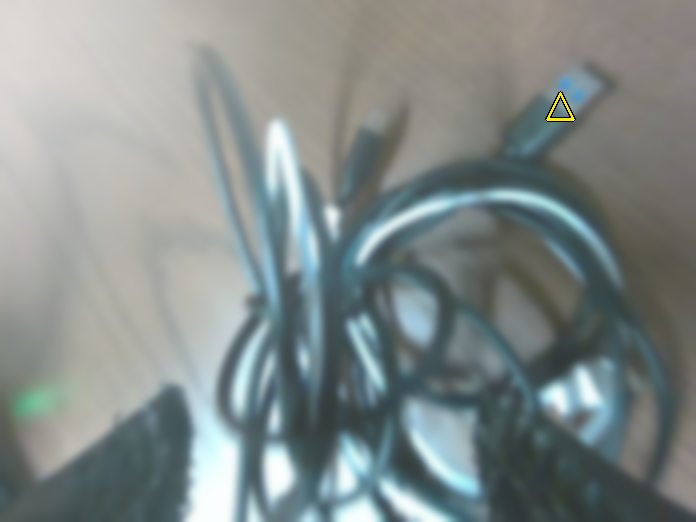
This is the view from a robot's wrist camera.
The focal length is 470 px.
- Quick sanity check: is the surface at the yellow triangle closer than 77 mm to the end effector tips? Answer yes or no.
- no
